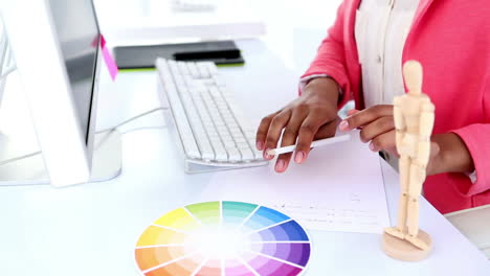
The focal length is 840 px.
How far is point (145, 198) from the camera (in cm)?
128.6
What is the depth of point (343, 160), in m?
1.391
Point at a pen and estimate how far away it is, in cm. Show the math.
Pixel: (312, 144)
Edges: (267, 153), (350, 137)
Size in pixels = √((350 - 267)² + (153 - 137)²) = 85 px
True size ≈ 13.3 cm
Depth = focal length · true size / size in pixels = 840 · 13.3 / 85 = 131.4 cm
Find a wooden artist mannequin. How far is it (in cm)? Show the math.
Pixel: (410, 165)
Edges: (406, 259), (417, 63)
Size in pixels = √((417 - 406)² + (259 - 63)²) = 196 px
True size ≈ 25.1 cm
Depth = focal length · true size / size in pixels = 840 · 25.1 / 196 = 107.6 cm
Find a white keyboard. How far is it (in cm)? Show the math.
Pixel: (207, 116)
Edges: (163, 59), (242, 166)
Size in pixels = √((242 - 163)² + (166 - 59)²) = 133 px
True size ≈ 23.8 cm
Depth = focal length · true size / size in pixels = 840 · 23.8 / 133 = 150.3 cm
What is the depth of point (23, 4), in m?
1.037
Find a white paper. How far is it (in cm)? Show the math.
Pixel: (316, 189)
Edges: (203, 187), (383, 191)
Size in pixels = √((383 - 203)² + (191 - 187)²) = 180 px
True size ≈ 27.9 cm
Depth = focal length · true size / size in pixels = 840 · 27.9 / 180 = 130.2 cm
